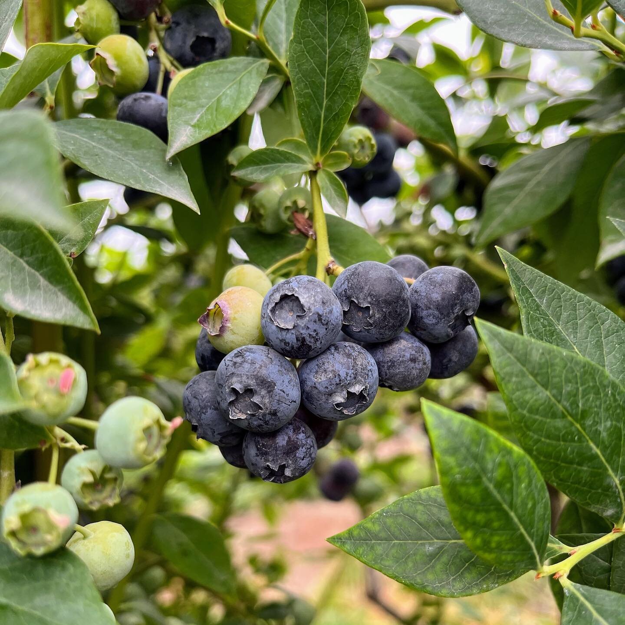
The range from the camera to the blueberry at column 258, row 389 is 0.18 m.
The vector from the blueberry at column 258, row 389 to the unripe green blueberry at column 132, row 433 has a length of 0.03 m.
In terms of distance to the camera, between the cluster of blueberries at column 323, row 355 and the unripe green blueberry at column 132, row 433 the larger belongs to the cluster of blueberries.
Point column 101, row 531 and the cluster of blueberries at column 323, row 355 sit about 0.06 m from each other.
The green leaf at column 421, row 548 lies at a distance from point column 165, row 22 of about 0.15 m.
